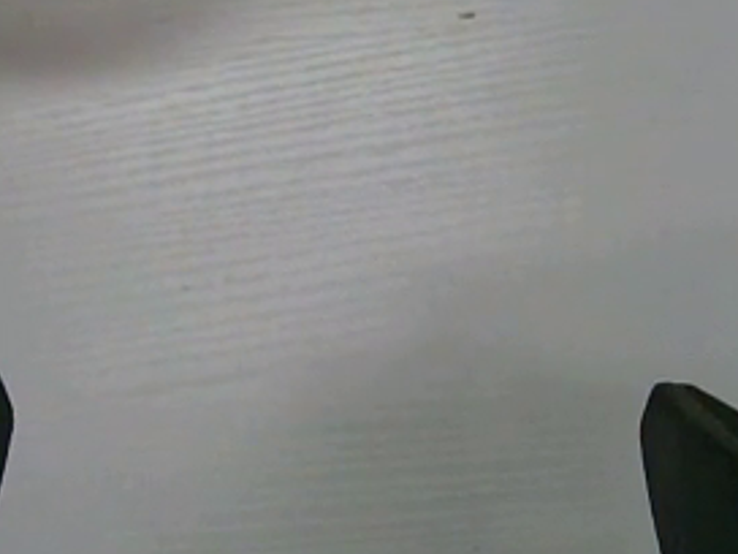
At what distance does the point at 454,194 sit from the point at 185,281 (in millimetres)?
80

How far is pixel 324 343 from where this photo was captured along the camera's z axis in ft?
0.982

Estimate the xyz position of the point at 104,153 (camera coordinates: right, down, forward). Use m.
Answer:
(-0.076, -0.036, 0.307)

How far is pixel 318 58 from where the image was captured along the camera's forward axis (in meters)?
0.304

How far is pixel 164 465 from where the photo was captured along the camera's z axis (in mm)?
301

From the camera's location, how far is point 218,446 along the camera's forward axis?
11.81 inches

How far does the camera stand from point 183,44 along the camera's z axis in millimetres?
307

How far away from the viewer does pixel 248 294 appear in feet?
0.990

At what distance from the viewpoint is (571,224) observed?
0.971 feet

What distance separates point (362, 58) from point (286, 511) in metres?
0.130

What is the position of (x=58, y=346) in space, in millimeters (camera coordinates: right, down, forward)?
(-89, 20, 305)

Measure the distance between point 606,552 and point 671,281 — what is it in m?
0.077

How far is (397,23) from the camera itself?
0.303 m

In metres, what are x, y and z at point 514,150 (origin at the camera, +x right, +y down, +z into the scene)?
(0.041, -0.035, 0.298)

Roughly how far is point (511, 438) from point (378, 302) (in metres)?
0.053

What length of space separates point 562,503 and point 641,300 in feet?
0.197

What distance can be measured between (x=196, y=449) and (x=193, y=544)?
27mm

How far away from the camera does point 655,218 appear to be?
0.294 metres
